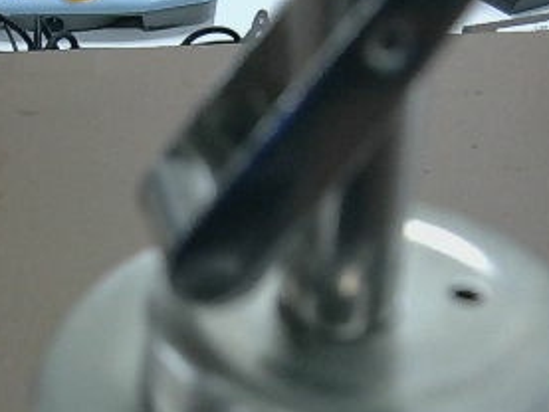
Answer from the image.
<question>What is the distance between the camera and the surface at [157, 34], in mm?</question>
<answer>837</answer>
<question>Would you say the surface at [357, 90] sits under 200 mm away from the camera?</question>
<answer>Yes.</answer>
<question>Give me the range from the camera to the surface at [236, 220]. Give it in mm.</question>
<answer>124</answer>
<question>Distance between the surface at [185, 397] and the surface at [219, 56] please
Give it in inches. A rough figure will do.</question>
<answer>19</answer>
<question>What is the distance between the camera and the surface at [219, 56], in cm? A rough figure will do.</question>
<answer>59</answer>
